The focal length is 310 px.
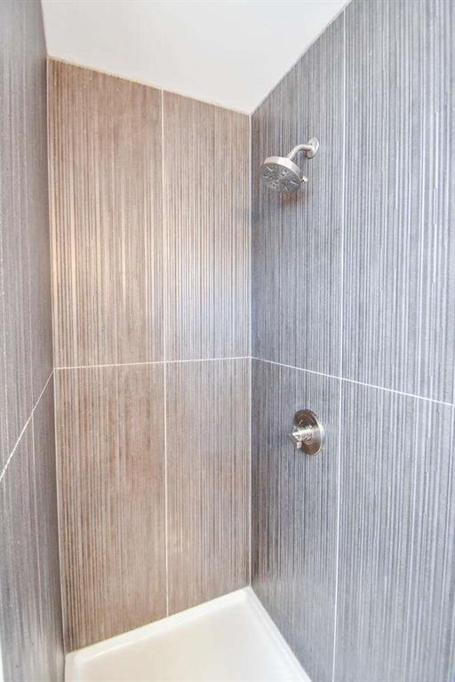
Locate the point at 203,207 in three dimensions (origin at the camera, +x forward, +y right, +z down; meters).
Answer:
(1.16, -0.09, -0.50)

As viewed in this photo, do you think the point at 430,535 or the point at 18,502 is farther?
the point at 430,535

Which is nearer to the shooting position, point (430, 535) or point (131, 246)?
point (430, 535)

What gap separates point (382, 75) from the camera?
0.67 m

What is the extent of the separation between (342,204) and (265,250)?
387 mm

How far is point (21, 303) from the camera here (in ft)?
1.56

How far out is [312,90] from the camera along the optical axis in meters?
0.88

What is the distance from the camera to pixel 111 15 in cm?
82

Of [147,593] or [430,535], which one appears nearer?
[430,535]

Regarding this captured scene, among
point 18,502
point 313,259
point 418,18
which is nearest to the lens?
point 18,502

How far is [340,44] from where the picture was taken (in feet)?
2.56

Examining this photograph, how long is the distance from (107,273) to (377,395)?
88 cm

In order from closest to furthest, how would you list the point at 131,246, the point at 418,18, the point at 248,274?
the point at 418,18
the point at 131,246
the point at 248,274

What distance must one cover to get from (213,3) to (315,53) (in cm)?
29

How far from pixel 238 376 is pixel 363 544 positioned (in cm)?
67

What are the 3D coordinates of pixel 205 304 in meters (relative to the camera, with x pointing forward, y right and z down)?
(1.18, -0.08, -0.14)

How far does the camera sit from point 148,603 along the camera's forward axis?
1.12 m

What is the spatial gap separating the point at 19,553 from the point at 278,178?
972 mm

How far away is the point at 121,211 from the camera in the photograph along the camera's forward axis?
104 centimetres

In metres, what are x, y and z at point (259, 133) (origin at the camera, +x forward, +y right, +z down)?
(1.17, 0.12, -0.78)

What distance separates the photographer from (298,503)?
3.24 feet

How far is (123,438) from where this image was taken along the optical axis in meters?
1.07

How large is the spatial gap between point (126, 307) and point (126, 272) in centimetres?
12
